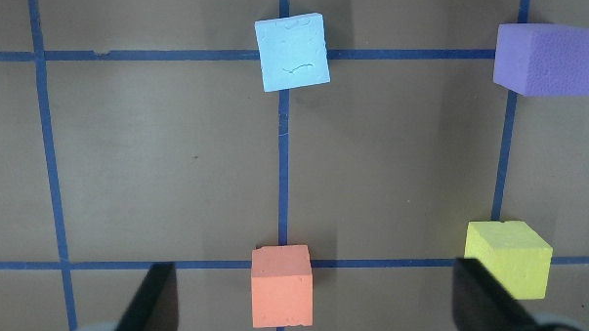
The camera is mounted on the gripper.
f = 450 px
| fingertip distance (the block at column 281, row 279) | 32.0 centimeters |
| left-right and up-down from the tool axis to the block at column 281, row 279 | left 0.9 centimeters, down 14.9 centimeters |
